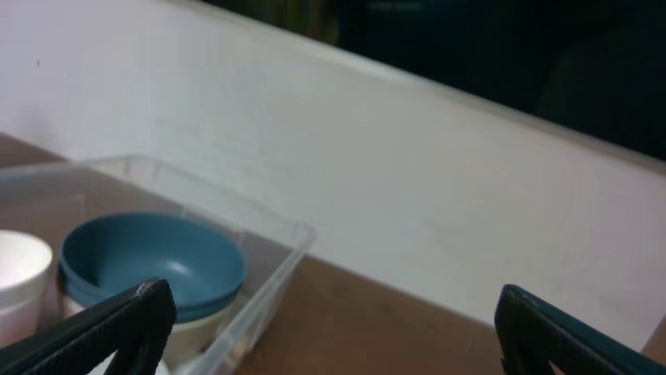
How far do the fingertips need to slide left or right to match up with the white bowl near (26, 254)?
Left: 23.7 centimetres
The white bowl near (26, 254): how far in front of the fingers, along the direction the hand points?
Approximately 14.1 centimetres
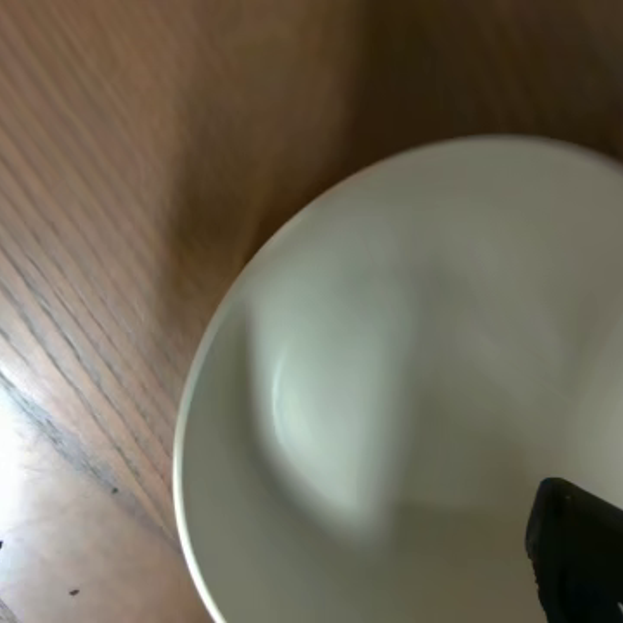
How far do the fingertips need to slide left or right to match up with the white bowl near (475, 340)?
Right: 8.6 centimetres
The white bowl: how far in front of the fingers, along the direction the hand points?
Approximately 11.6 centimetres
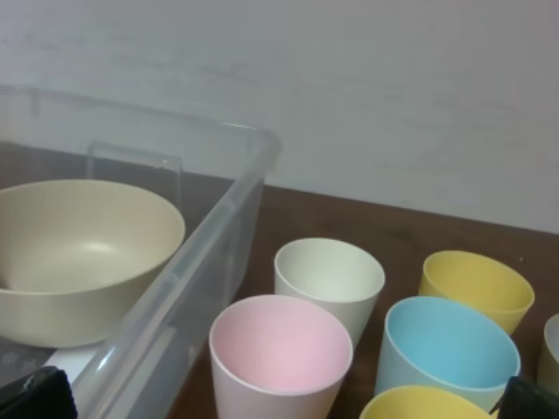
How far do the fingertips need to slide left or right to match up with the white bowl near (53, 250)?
Left: 19.4 centimetres
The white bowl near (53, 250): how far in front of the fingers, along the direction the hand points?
Approximately 26.8 centimetres
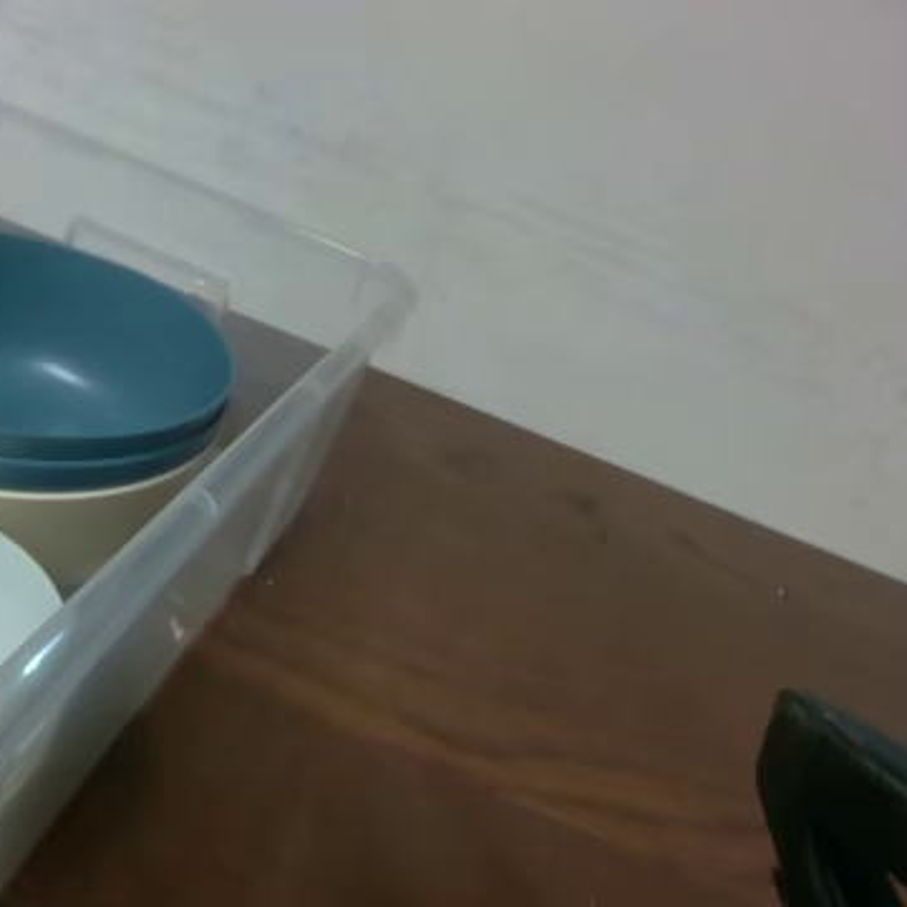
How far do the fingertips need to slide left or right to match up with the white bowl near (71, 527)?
Left: 10.0 centimetres
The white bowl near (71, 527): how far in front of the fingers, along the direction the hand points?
Approximately 17.2 centimetres
